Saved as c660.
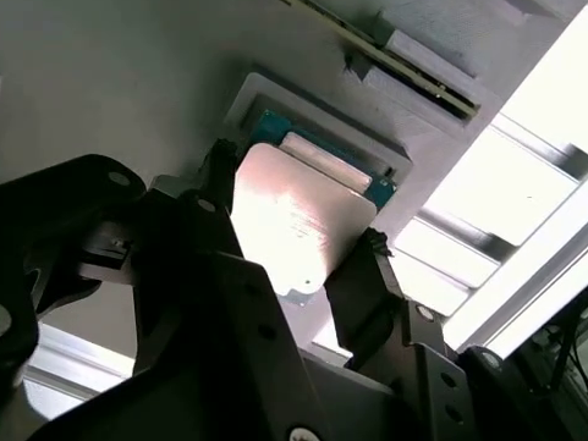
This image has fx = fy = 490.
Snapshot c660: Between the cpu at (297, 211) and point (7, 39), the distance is 0.10 m.
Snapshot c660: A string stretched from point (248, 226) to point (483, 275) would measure 0.11 m.
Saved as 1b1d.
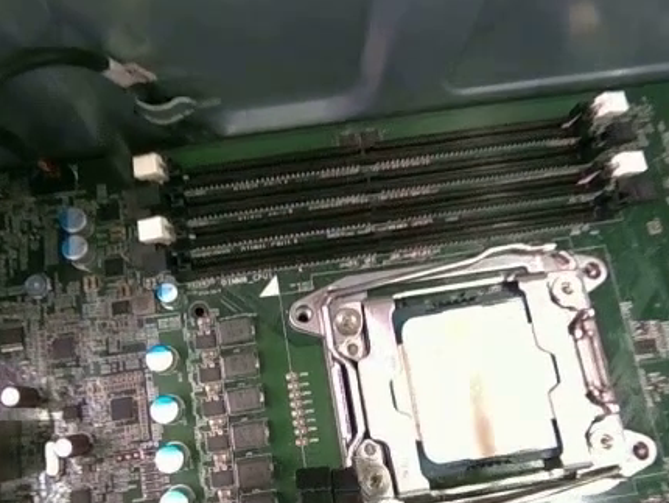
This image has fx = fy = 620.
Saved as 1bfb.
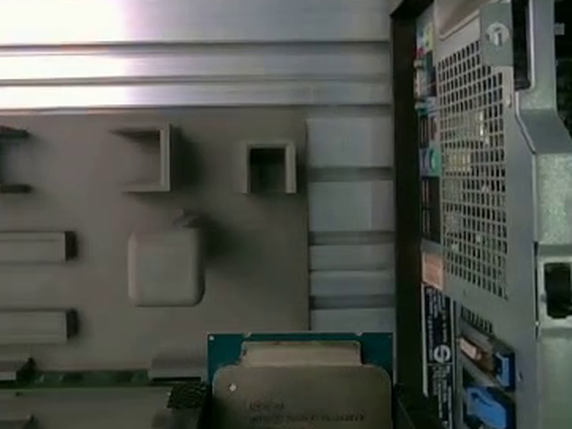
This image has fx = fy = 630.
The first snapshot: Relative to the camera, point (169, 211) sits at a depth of 0.11 m.
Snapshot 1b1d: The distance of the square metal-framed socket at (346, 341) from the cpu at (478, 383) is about 0.04 m.
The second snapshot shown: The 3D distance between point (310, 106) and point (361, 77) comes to 0.02 m.
